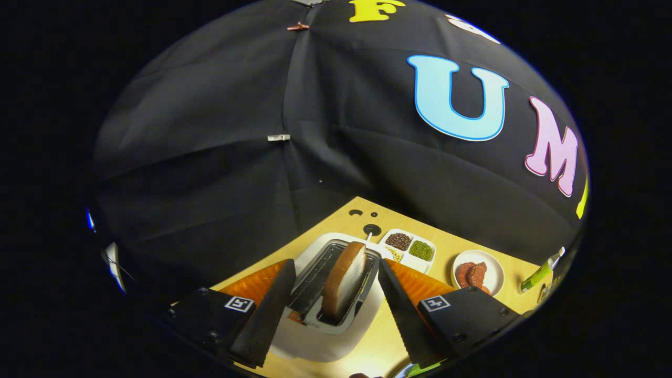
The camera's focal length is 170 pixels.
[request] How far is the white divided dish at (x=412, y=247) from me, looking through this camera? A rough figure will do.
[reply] Around 40 cm
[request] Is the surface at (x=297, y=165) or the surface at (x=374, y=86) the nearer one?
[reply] The surface at (x=374, y=86)
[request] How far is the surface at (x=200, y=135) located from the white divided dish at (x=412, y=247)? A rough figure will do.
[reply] Around 75 cm
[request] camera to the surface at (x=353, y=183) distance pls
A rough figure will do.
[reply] Around 68 cm
